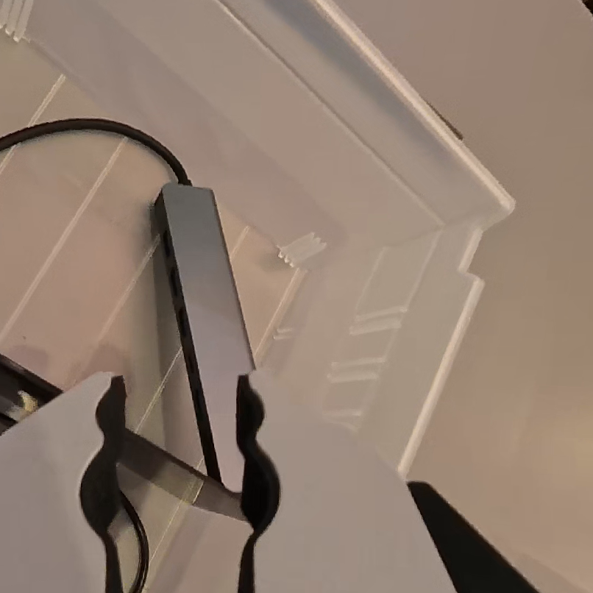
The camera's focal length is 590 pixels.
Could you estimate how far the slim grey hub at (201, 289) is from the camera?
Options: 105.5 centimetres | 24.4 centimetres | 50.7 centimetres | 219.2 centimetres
24.4 centimetres
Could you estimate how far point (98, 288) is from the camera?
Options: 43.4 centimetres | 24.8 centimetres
24.8 centimetres
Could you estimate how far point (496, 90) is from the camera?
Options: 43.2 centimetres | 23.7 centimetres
43.2 centimetres
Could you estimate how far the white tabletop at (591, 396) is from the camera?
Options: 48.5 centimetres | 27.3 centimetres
48.5 centimetres
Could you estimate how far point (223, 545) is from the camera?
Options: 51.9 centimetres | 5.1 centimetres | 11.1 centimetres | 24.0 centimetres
24.0 centimetres
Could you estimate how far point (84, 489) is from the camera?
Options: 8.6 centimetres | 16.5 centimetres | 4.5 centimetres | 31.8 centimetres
8.6 centimetres
